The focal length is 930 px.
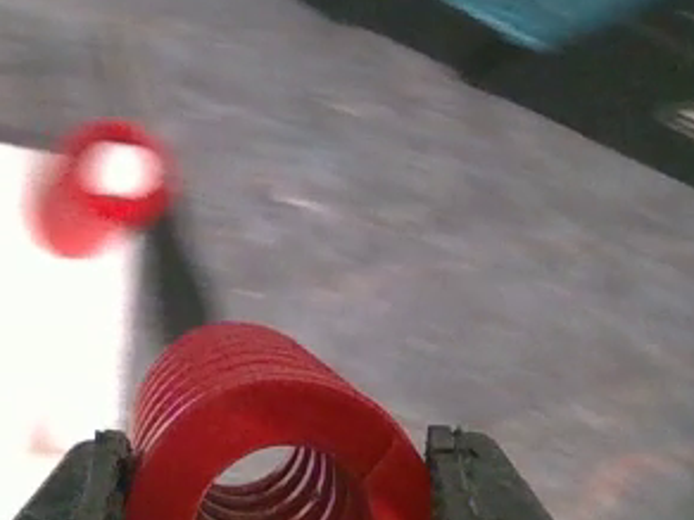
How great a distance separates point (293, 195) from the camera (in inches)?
13.80

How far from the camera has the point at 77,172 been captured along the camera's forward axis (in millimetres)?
252

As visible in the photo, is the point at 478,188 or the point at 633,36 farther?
the point at 478,188

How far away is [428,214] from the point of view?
0.377 metres

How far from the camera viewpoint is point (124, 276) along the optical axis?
300 millimetres

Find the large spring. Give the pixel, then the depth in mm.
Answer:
(279, 514), 110 mm

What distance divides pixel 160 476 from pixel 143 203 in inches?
6.88

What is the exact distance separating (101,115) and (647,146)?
244 mm

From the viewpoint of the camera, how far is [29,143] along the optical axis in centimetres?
30.7

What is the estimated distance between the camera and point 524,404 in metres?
0.377

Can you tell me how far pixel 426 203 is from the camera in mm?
378

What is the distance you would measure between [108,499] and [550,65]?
0.330 meters

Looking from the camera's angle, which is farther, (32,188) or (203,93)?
(203,93)

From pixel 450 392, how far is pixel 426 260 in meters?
0.052

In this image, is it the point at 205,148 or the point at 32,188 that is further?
the point at 205,148

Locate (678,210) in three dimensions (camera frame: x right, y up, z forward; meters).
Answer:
(0.155, 0.024, 0.444)

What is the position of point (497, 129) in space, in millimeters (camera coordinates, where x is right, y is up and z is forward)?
(65, 57, 404)

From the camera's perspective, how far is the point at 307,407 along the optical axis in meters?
0.091
